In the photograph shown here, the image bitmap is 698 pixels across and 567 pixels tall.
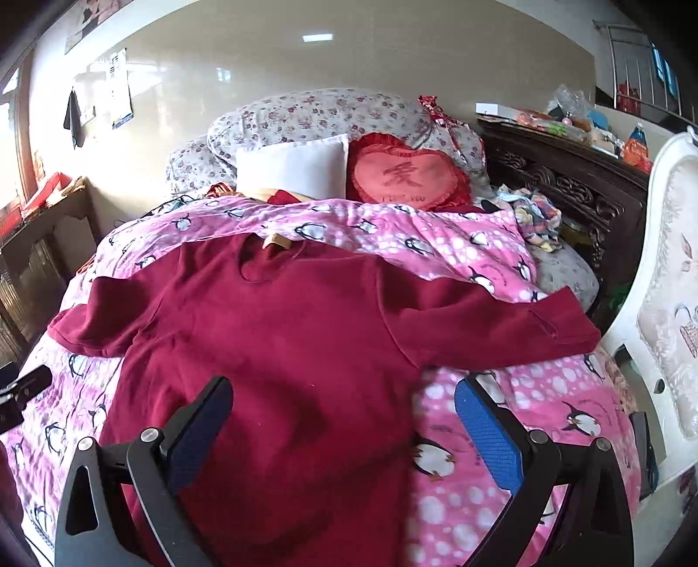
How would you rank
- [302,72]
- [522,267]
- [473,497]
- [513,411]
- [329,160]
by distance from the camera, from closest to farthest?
[473,497], [513,411], [522,267], [329,160], [302,72]

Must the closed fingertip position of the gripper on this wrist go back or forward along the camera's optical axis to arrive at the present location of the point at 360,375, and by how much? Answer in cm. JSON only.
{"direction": "forward", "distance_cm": 11.1}

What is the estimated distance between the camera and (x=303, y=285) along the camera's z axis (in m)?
0.31

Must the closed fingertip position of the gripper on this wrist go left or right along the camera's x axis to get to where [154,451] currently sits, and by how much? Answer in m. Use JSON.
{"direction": "left", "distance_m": 0.057}

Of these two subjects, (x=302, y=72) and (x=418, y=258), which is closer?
(x=418, y=258)

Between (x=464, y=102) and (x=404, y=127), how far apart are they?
0.54m

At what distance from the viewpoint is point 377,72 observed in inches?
35.94

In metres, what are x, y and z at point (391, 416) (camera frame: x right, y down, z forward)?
(0.041, 0.100, 0.214)

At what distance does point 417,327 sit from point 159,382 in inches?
11.69

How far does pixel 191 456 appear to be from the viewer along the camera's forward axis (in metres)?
0.07

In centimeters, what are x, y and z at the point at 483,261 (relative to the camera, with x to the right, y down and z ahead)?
(22.9, -6.3, 39.6)

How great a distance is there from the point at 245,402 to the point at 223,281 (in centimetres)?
18.3

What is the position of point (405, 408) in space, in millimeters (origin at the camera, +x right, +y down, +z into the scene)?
(55, 96, 221)

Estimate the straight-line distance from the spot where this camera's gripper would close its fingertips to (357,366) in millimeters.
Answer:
119

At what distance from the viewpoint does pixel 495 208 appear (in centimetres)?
63.2

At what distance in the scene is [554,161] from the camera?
62.8 cm

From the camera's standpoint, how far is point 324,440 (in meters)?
0.20

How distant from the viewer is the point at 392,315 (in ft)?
0.91

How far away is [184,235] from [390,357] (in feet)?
1.45

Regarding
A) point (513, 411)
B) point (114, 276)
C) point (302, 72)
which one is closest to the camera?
point (513, 411)

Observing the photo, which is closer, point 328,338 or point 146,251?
point 328,338

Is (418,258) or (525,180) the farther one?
(525,180)

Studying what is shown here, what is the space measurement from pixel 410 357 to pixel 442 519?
150 mm

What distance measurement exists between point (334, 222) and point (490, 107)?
1.13 meters

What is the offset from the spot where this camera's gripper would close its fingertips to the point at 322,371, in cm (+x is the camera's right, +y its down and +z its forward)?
(-2.2, 3.1, 11.7)

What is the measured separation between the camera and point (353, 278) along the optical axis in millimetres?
315

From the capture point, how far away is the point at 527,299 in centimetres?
34.5
